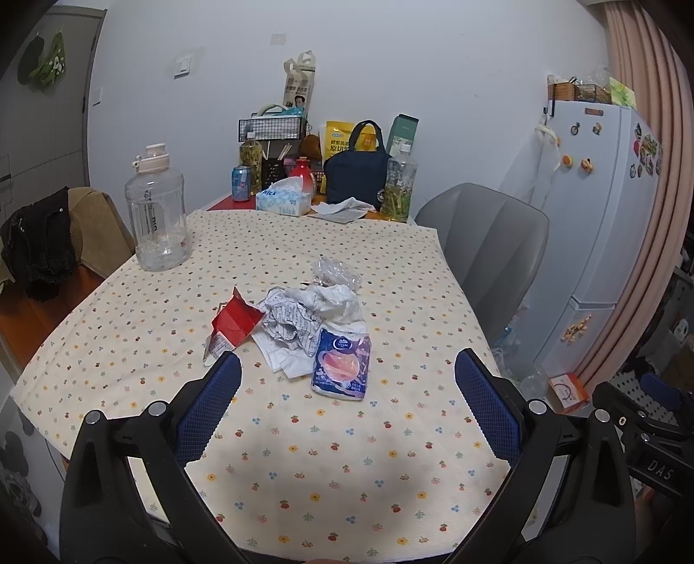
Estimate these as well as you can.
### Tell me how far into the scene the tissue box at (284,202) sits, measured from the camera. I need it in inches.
26.9 inches

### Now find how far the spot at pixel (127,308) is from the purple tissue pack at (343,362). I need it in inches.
13.5 inches

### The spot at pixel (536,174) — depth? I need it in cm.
101.4 centimeters

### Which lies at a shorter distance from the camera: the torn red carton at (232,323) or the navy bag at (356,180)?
the torn red carton

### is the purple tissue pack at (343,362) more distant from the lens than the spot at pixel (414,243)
no

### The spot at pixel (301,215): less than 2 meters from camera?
yes

